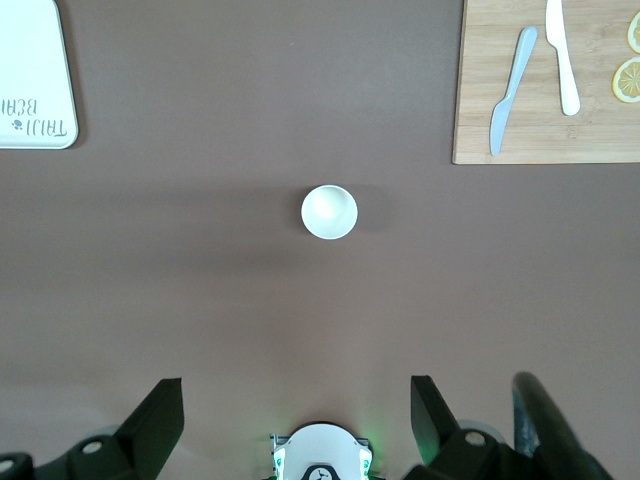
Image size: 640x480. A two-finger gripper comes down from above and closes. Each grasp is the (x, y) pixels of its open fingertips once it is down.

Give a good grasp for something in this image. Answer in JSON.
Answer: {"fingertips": [[299, 207], [359, 208]]}

